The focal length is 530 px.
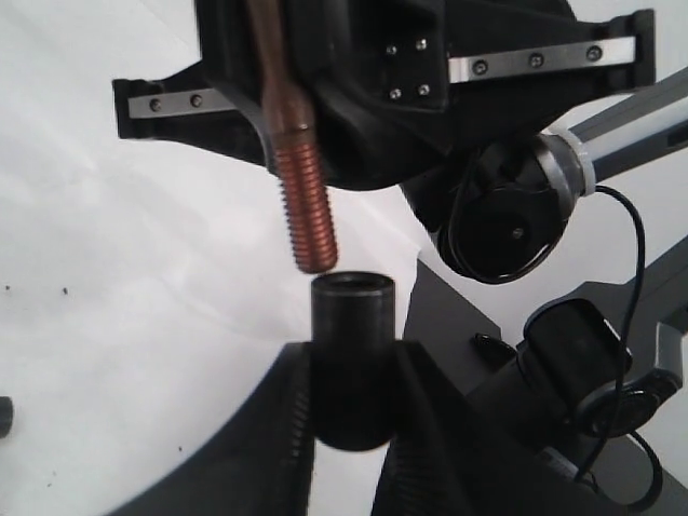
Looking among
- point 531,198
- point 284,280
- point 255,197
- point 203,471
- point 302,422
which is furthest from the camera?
point 255,197

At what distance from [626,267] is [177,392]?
61.1 centimetres

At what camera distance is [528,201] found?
9.60 inches

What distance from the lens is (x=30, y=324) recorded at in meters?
0.281

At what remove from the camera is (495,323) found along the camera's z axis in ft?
2.514

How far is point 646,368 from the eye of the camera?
1.239 ft

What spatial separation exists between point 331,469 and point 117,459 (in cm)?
13.9

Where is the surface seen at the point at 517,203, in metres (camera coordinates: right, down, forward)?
(0.080, -0.025, 0.244)

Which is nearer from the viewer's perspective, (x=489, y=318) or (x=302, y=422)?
(x=302, y=422)

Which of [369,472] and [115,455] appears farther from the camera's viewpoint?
[369,472]

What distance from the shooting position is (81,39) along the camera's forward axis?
21.22 inches

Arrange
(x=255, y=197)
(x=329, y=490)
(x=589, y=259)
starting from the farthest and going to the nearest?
(x=589, y=259) → (x=255, y=197) → (x=329, y=490)

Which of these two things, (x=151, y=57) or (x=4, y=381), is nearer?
(x=4, y=381)

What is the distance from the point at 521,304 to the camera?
74.8cm

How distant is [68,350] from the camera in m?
0.285

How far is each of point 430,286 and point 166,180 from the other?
37.8cm

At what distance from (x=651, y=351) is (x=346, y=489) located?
0.234 meters

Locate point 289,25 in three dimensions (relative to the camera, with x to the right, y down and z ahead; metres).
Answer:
(-0.011, -0.047, 0.106)

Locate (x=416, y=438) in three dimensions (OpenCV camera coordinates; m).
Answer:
(0.012, 0.029, 0.089)

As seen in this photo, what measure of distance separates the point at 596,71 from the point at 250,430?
0.441 feet

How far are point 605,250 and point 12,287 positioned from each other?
659 mm

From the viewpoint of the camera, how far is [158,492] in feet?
0.217

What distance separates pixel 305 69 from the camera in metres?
0.109
